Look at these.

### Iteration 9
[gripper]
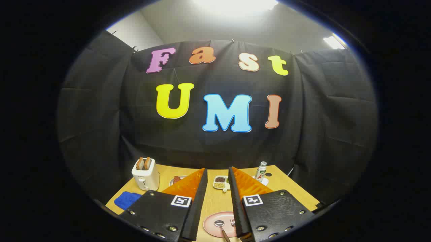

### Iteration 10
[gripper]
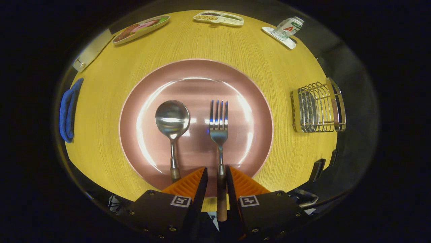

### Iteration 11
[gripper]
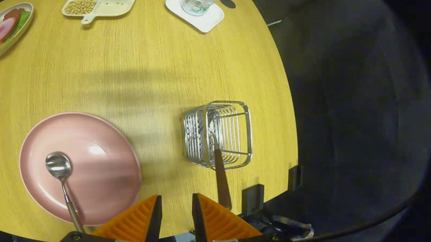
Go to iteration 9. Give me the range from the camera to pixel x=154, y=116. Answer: 0.694 m or so.
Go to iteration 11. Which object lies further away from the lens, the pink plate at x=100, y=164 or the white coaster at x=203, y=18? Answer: Looks like the white coaster.
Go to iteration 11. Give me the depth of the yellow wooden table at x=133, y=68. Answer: Depth: 0.275 m.
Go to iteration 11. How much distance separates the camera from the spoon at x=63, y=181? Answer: 0.176 m from the camera.
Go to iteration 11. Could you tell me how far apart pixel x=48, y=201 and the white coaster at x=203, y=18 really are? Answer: Somewhere around 0.567 m.
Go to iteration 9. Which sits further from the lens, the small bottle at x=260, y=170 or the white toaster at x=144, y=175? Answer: The more distant is the small bottle.
